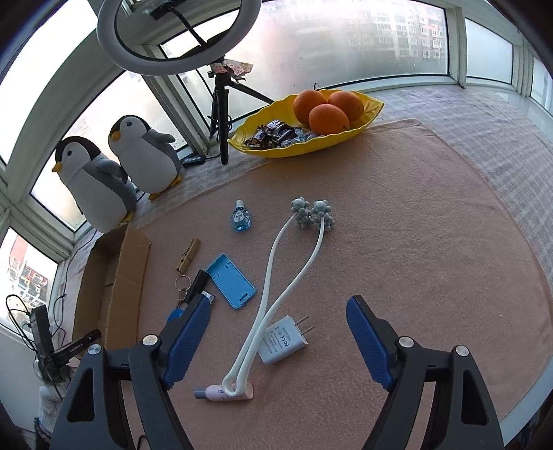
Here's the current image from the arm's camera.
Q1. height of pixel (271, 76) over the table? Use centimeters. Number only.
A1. 10.1

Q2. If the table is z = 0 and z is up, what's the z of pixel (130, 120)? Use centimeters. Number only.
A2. 19.1

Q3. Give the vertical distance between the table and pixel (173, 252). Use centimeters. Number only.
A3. 0.0

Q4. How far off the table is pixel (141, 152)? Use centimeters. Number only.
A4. 11.7

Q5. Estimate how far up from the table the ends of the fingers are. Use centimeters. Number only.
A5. 10.8

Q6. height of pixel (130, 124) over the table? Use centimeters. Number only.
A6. 18.4

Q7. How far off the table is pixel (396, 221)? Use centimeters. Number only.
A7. 0.0

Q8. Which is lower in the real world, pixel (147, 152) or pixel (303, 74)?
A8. pixel (303, 74)

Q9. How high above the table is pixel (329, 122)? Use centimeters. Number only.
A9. 5.0

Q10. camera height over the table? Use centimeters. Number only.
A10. 23.2

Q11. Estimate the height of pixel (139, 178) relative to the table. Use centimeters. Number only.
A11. 6.8

